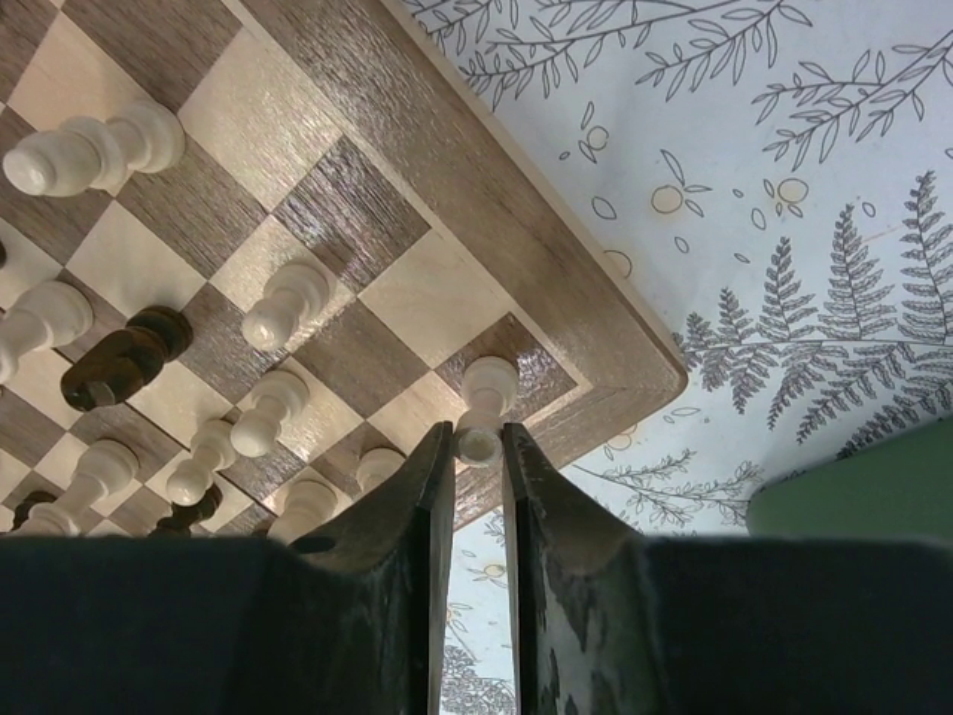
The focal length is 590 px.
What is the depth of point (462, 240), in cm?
15.1
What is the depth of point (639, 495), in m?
0.223
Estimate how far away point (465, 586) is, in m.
0.260
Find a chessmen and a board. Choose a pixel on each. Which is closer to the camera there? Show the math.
Chessmen: pixel (70, 160), depth ≈ 11.2 cm
Board: pixel (343, 155), depth ≈ 14.2 cm
Compare the depths: 11.2 < 14.2
Closer: chessmen
